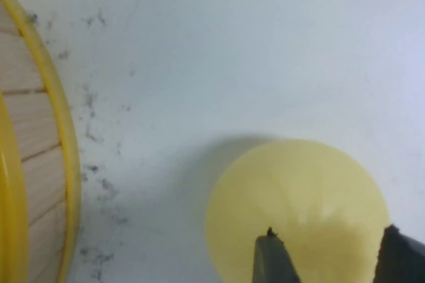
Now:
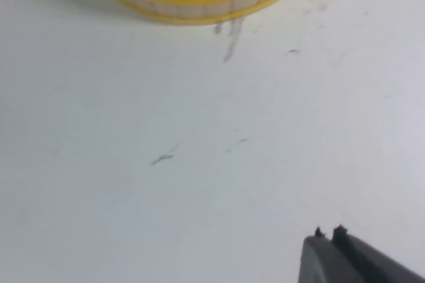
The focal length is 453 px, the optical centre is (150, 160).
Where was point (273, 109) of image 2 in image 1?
out of view
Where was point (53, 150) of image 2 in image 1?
out of view
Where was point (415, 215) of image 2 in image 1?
out of view
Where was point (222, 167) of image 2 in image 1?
out of view
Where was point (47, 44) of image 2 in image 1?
out of view
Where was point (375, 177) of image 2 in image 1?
out of view
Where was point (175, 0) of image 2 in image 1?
out of view
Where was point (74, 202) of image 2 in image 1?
out of view
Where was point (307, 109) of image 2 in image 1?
out of view
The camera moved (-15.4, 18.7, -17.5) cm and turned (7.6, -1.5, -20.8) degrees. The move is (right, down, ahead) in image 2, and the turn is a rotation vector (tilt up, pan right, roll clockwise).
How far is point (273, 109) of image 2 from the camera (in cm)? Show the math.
In image 1: out of view, so can't triangulate
Depth by eye ~ 34.8 cm
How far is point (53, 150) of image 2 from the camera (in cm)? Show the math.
In image 1: out of view, so can't triangulate
Depth by eye ~ 37.9 cm
